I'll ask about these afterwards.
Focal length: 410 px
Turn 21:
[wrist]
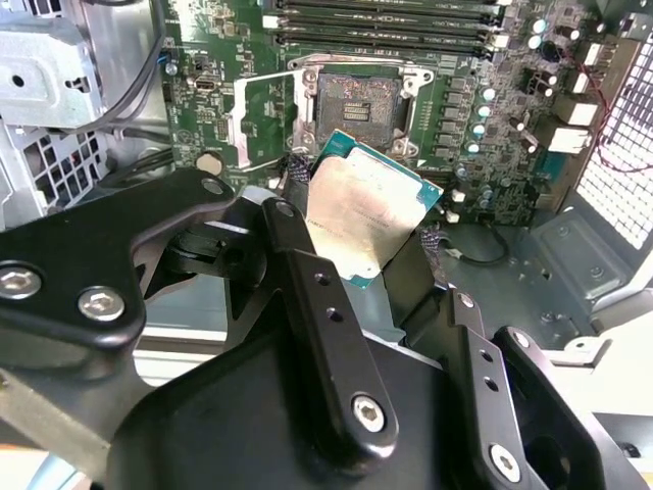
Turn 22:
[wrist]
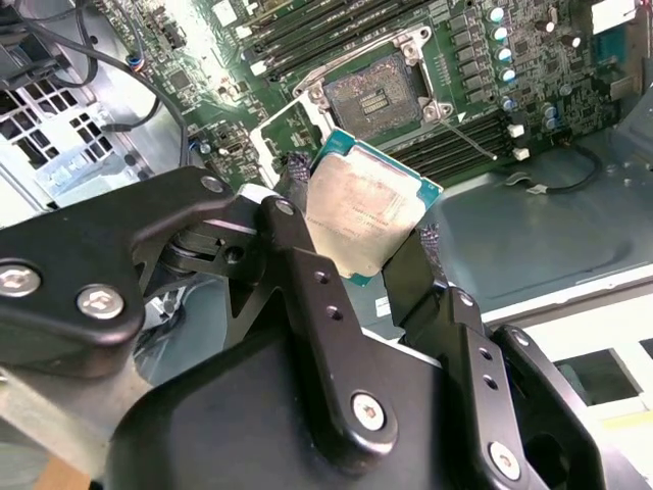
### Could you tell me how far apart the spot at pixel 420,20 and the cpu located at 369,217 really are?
188 millimetres

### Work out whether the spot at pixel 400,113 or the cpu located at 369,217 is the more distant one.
The spot at pixel 400,113

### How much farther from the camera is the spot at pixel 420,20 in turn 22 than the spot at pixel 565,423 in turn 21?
174 millimetres

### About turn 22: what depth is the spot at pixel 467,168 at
321 millimetres

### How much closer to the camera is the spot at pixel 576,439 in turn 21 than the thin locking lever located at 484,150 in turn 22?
225 millimetres

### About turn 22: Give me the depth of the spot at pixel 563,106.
293 millimetres

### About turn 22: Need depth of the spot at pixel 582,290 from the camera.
202 millimetres

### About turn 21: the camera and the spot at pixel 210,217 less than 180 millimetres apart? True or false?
True

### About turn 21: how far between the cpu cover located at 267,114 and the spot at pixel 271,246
230 millimetres

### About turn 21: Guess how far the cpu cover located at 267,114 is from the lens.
303 millimetres

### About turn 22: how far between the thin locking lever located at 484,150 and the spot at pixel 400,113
74 millimetres

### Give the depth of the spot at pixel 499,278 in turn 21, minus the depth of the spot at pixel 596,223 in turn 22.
57 millimetres

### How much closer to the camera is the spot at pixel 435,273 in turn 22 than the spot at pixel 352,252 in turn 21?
20 millimetres

